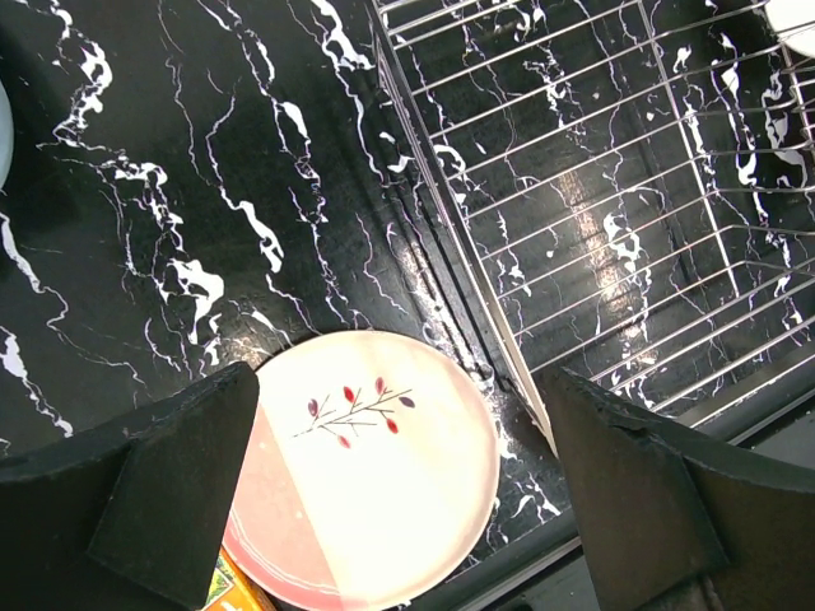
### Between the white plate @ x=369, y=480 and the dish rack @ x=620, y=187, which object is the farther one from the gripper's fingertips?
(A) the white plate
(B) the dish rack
B

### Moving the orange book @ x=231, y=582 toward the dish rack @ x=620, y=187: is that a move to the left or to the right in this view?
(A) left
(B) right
B

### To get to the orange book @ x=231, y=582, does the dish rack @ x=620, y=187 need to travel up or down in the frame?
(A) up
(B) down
B

